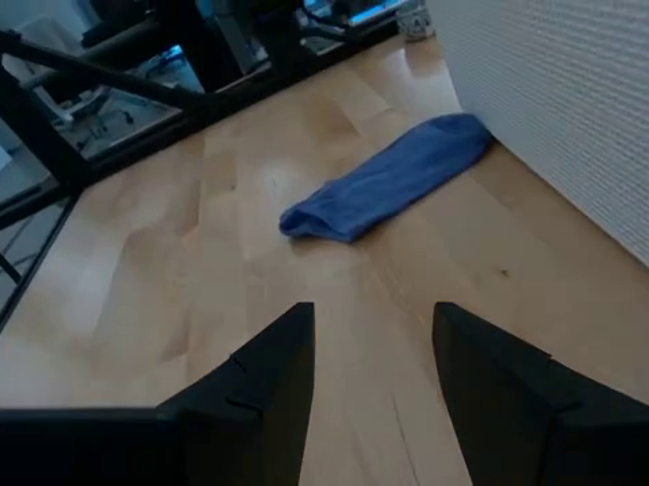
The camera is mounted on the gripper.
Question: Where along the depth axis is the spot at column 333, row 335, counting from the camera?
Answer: ~9.8 inches

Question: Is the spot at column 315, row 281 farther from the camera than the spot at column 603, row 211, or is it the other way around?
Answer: The spot at column 315, row 281

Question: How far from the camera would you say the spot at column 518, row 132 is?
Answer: ~11.1 inches

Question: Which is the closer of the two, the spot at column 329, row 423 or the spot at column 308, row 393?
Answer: The spot at column 308, row 393

